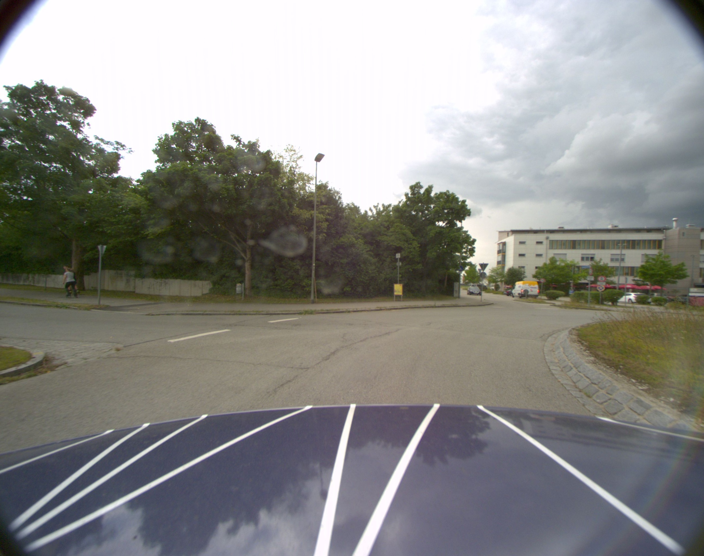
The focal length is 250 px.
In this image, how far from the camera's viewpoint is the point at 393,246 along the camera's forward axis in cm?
1865

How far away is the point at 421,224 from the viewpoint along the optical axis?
2009cm

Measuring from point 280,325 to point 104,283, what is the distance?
2232 centimetres

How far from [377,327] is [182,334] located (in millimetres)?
5978

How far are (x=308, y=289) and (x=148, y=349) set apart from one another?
10.8 m

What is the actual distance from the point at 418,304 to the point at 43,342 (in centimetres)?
1609

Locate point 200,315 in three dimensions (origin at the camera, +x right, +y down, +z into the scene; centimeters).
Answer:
(-630, 142, 1014)

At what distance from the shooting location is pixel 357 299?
57.3 ft

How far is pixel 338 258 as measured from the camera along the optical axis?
17349mm

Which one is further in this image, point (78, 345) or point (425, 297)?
point (425, 297)

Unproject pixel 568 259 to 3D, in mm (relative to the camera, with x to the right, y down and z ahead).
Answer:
(47461, -4551, 54427)

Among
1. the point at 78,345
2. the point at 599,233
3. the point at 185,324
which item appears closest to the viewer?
the point at 78,345

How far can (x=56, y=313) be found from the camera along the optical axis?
9994mm

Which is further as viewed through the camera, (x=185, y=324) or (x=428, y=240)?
(x=428, y=240)

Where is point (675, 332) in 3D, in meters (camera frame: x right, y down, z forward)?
(8.34, 1.33, 6.41)

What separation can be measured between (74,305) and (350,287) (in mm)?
14014

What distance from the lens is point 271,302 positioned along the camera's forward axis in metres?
14.4

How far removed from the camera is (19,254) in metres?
20.7

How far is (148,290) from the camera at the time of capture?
18024 millimetres

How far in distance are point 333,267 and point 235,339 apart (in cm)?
1233

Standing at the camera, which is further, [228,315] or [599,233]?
[599,233]

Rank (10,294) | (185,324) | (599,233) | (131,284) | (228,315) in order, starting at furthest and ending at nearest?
(599,233), (131,284), (10,294), (228,315), (185,324)

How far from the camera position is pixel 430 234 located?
59.9 feet
